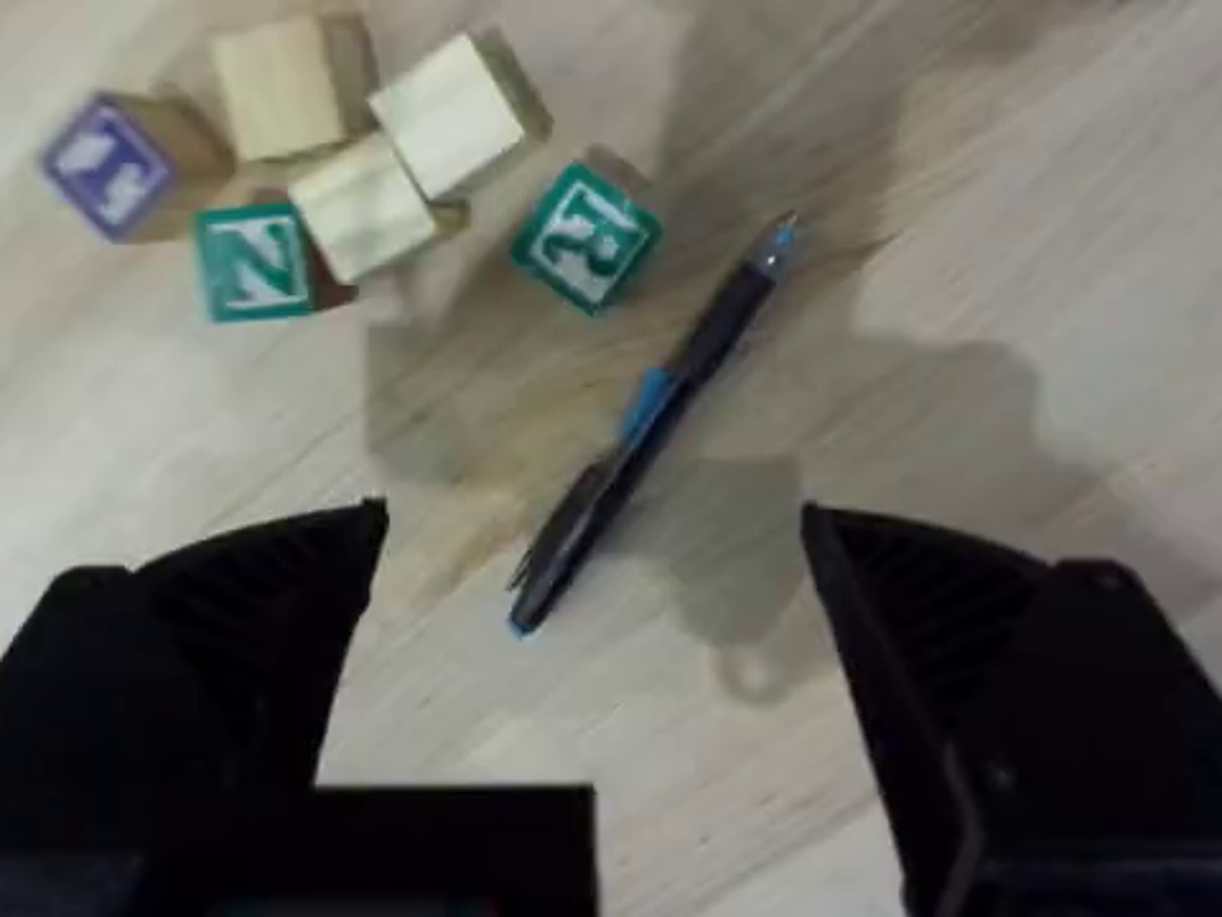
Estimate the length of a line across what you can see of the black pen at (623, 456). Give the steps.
True size ≈ 14.2 cm
Edges: (509, 621), (790, 215)
Apparent size = √((790 - 509)² + (621 - 215)²) = 494 px
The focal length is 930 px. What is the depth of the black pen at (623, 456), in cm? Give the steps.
Depth = focal length × true size / apparent size = 930 × 14.2 / 494 = 26.7 cm
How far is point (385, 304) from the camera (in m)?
0.273
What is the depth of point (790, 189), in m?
0.251
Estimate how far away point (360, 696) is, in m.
0.305
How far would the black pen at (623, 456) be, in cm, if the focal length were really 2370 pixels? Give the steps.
Depth = focal length × true size / apparent size = 2370 × 14.2 / 494 = 68.1 cm
